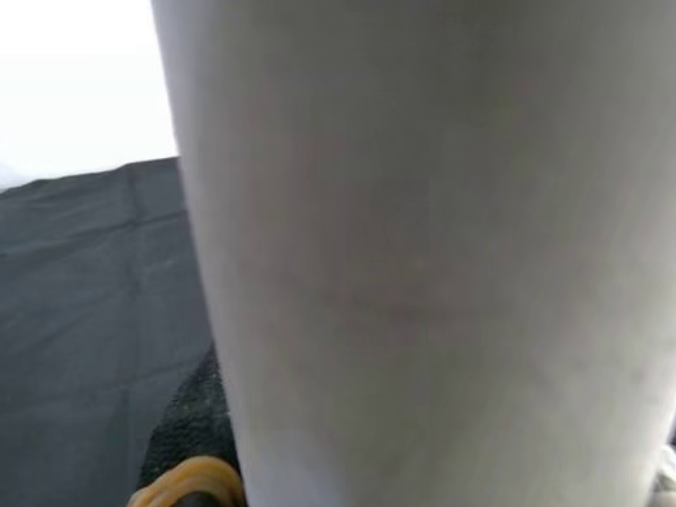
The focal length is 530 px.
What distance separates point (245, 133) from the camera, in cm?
about 5.3 centimeters
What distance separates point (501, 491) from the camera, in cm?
about 6.1 centimeters
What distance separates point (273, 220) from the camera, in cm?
about 5.5 centimeters
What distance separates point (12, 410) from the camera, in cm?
about 27.9 centimeters
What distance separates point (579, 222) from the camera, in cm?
about 4.8 centimeters
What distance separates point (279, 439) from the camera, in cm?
about 6.6 centimeters
